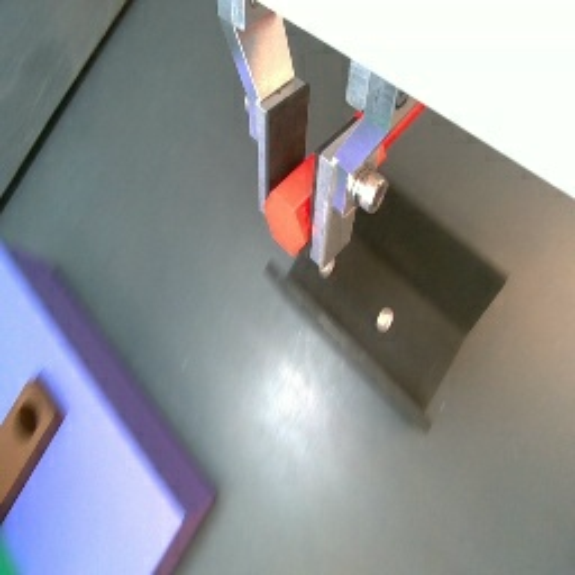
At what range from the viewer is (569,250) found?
234 mm

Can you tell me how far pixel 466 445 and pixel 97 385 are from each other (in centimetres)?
25.0

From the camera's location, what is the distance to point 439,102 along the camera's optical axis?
7.0 centimetres

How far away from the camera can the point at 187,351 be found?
0.284 meters

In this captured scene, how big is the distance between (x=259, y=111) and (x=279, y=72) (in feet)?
0.045

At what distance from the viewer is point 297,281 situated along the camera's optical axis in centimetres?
26.5

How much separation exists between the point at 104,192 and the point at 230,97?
135 millimetres

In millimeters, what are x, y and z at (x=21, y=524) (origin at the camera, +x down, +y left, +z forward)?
(118, 173, 233)

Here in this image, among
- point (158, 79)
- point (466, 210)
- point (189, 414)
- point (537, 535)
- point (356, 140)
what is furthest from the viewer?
point (158, 79)

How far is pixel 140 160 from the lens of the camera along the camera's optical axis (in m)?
0.324

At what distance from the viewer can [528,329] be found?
23.1 centimetres

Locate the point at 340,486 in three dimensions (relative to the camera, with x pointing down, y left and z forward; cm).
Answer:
(10.2, -4.1, 24.3)

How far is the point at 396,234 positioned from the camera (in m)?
0.237

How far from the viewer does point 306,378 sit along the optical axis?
0.259 m

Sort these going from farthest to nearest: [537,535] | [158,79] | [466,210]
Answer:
[158,79] > [466,210] > [537,535]

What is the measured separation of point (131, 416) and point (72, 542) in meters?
0.066

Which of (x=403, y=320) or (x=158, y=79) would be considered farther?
(x=158, y=79)

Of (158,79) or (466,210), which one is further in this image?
(158,79)

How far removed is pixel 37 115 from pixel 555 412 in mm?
471

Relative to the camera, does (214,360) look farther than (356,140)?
Yes

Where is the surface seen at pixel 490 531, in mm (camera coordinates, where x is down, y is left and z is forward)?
(114, -132, 219)

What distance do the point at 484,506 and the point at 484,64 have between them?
22.8 cm

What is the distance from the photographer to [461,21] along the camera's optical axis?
6.1cm
